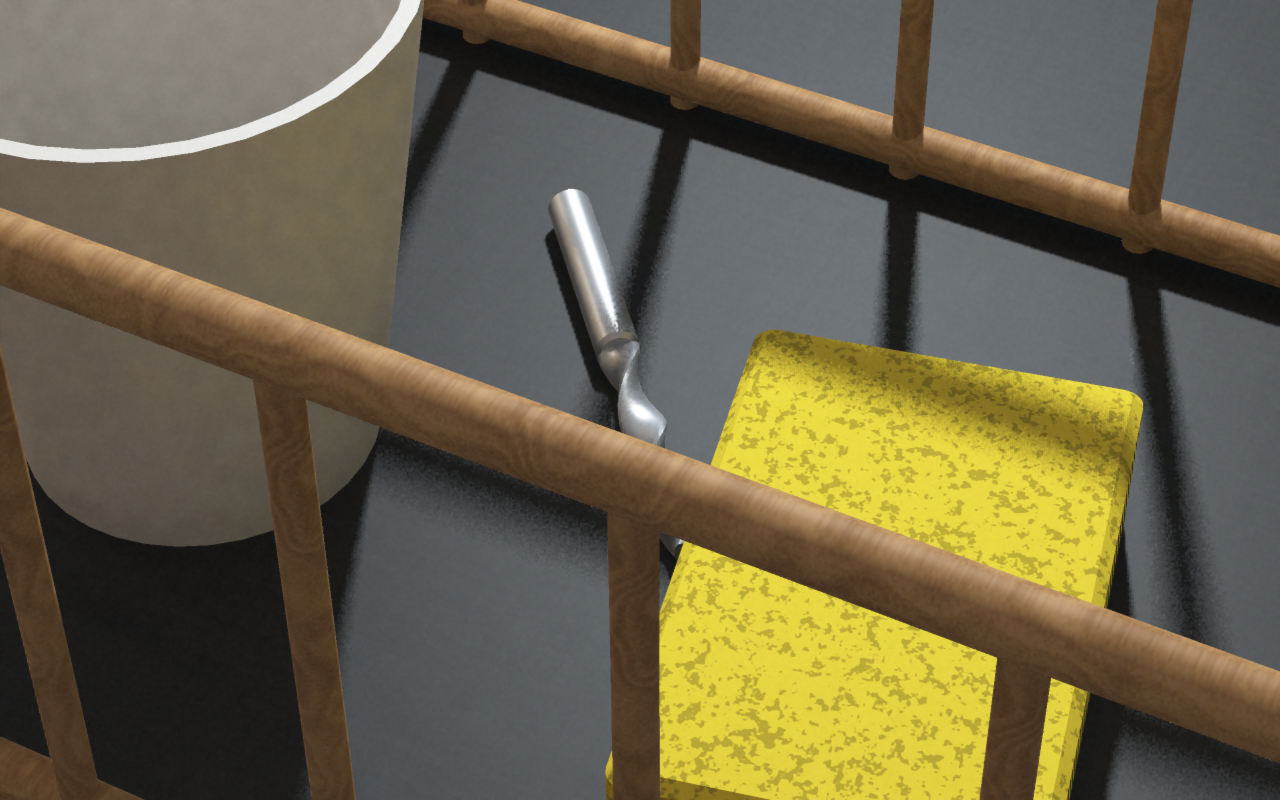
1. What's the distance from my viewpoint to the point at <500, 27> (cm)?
It's about 57.8 centimeters away.
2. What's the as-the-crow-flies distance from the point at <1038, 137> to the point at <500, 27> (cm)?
Estimated: 11.2 centimeters.
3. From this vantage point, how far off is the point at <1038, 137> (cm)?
Roughly 56.3 centimeters from the viewpoint.
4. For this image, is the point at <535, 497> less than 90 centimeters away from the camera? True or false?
true
